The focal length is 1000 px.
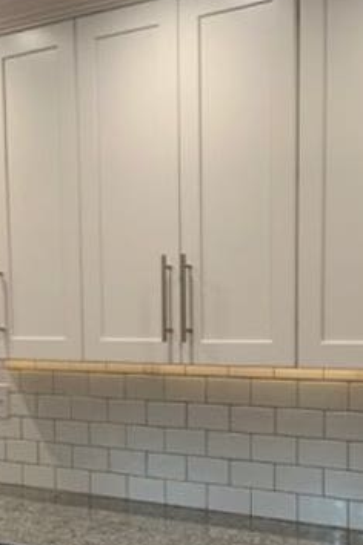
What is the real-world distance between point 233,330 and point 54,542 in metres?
0.73

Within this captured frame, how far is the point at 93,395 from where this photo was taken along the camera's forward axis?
3315mm

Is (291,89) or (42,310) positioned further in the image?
(42,310)

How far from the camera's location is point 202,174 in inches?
104

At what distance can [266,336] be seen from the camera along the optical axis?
8.22 ft

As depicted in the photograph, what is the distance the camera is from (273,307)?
8.19ft

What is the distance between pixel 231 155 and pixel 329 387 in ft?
2.30

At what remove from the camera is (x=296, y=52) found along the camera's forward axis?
246 centimetres

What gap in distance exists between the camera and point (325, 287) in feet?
7.89

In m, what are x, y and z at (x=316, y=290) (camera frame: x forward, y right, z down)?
(2.42, 0.33, 0.05)

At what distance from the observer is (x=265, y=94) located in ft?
8.26

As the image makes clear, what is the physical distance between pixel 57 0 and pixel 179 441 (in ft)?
4.40

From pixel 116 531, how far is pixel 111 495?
0.54m

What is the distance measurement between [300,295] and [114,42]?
0.92 metres

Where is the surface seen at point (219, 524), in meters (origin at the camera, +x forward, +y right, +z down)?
(2.79, 0.11, 0.72)

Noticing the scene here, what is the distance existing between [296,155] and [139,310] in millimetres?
636

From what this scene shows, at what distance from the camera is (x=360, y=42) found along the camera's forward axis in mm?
2354

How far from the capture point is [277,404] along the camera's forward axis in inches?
112

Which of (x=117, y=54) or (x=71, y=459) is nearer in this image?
(x=117, y=54)

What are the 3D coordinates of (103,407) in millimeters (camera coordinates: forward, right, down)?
(3280, -257, 447)

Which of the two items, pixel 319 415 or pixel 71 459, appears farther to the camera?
pixel 71 459
